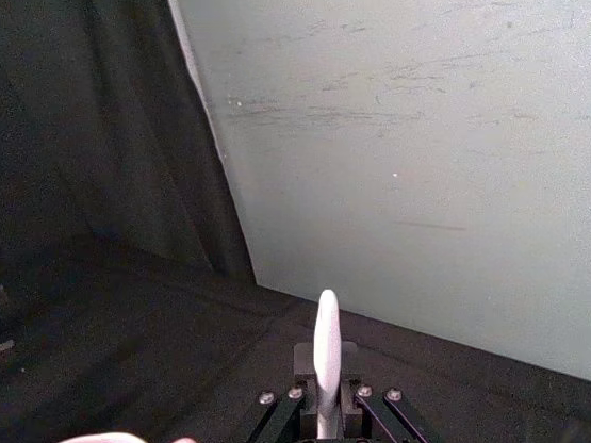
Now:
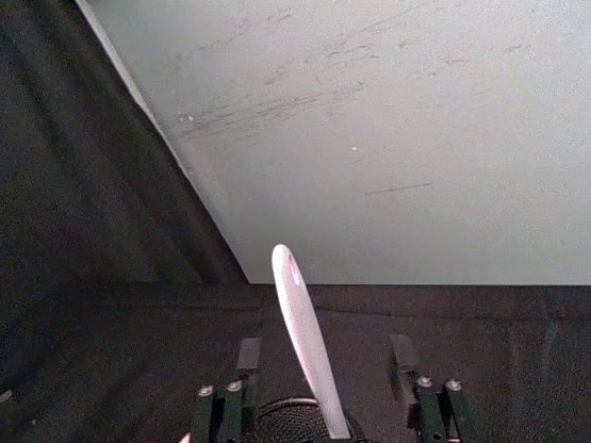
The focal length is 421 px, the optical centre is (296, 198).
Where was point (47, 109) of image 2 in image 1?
[103, 61]
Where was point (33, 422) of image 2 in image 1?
[22, 372]
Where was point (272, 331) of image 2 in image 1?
[276, 343]
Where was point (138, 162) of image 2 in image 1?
[177, 134]
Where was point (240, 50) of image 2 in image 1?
[305, 50]
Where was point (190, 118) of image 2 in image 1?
[238, 104]
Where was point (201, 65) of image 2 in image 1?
[263, 55]
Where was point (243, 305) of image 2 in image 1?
[251, 307]
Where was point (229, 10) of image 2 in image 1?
[305, 8]
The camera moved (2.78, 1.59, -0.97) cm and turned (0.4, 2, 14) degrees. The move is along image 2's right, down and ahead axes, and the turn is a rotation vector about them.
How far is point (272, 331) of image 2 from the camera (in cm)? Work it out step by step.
Match in image 1: (276, 343)
Lens distortion: small
With the camera's turn undone = (276, 343) rotated by (-0.4, -2, -14) degrees = (298, 349)
Parallax in x = 298 - 272 = 26 px
Pixels from centre = 298 - 296 = 2 px
Depth = (focal length * move right - pixels from centre * move ahead) / parallax = (421 * 2.78 - 2 * (-0.97)) / 26 = (1170.38 - (-1.94)) / 26 = 1172.32 / 26 = 45.1 cm
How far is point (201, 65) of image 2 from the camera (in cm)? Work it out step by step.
Match in image 1: (263, 55)
Lens distortion: small
With the camera's turn undone = (263, 55) rotated by (-0.4, -2, -14) degrees = (215, 72)
Parallax in x = 215 - 201 = 14 px
Pixels from centre = 215 - 296 = -81 px
Depth = (focal length * move right - pixels from centre * move ahead) / parallax = (421 * 2.78 - (-81) * (-0.97)) / 14 = (1170.38 - 78.57) / 14 = 1091.81 / 14 = 78.0 cm
